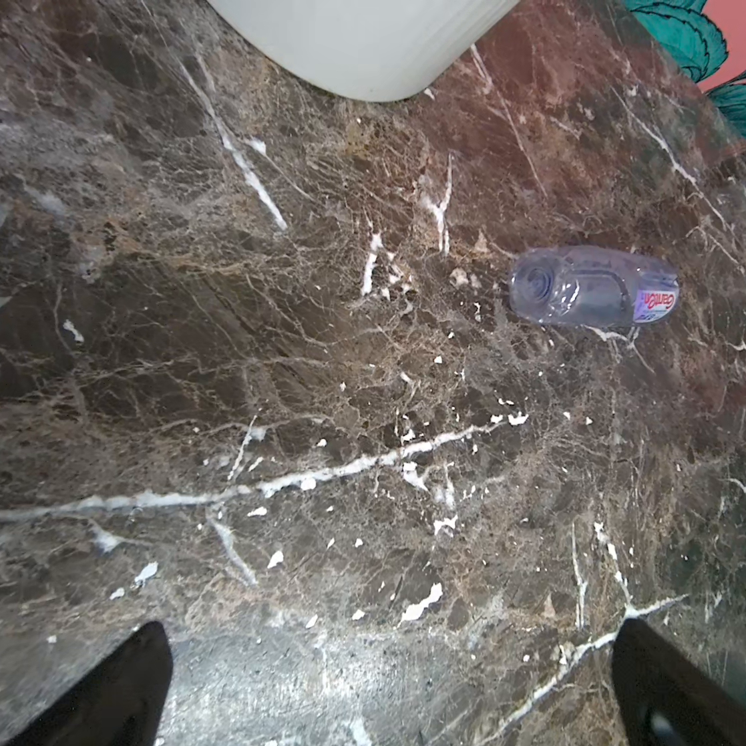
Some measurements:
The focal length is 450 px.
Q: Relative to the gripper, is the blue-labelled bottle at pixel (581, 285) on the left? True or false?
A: false
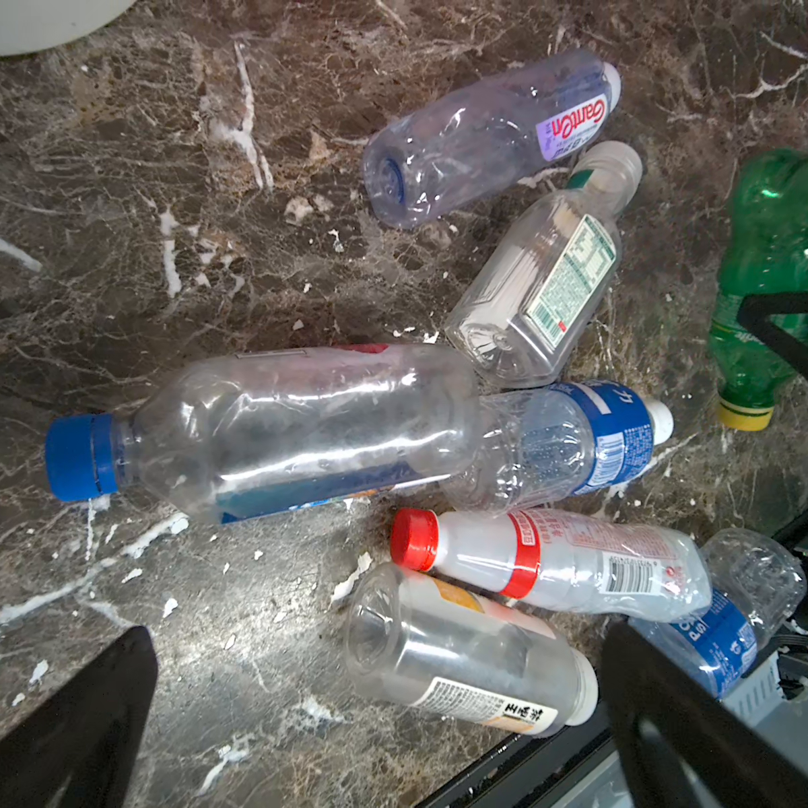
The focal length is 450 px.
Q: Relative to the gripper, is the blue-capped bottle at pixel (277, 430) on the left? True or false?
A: true
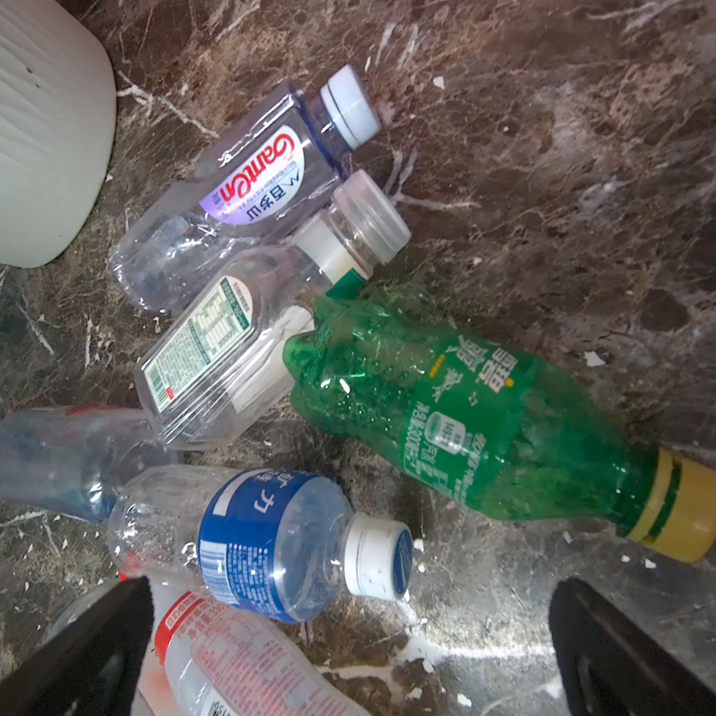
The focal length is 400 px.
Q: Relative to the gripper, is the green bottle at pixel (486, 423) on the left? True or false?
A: false
